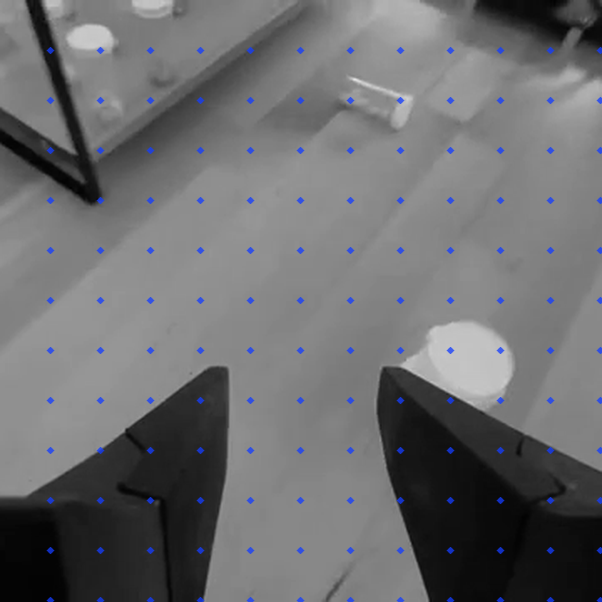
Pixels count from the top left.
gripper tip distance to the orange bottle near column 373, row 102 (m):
0.410
